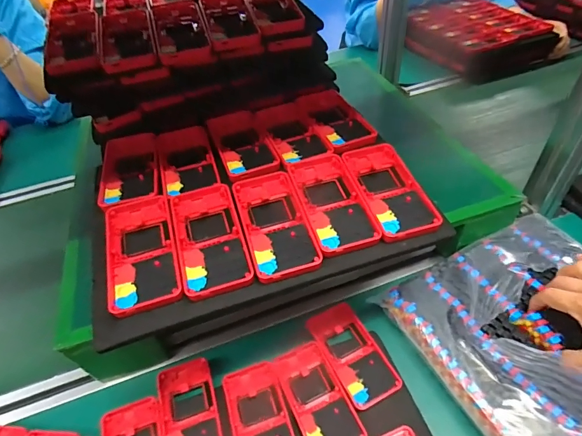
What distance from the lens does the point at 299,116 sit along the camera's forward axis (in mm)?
519

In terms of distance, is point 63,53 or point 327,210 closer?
point 327,210

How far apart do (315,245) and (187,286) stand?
0.122 metres

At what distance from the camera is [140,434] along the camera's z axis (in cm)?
43.2

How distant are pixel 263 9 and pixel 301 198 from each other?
33.5 cm

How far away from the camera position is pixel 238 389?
1.463ft

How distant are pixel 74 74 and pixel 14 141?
0.729m

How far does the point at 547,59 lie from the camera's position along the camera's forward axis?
1031 mm

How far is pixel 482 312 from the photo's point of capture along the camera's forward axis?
451 mm

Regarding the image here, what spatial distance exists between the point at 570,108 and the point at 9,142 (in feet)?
3.997

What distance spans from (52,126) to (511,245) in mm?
1122

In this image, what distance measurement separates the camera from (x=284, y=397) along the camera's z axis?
0.433m

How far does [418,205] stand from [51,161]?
3.218 feet

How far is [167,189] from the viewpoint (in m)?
0.420

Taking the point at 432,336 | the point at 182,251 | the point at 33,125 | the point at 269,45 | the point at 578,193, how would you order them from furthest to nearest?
the point at 33,125, the point at 578,193, the point at 269,45, the point at 432,336, the point at 182,251

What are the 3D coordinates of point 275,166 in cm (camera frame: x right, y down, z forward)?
(-1.8, -5.9, 43.4)

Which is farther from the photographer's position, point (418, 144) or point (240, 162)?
point (418, 144)

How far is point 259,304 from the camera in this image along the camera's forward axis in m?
0.548

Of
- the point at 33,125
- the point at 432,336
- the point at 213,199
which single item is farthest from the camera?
the point at 33,125

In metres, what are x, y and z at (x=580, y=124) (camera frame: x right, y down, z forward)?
(0.367, -0.119, 0.477)

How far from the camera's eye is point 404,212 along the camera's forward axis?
380 mm

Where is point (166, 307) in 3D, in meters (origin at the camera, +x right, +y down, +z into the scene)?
(-0.110, 0.079, 0.332)

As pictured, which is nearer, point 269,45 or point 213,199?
point 213,199
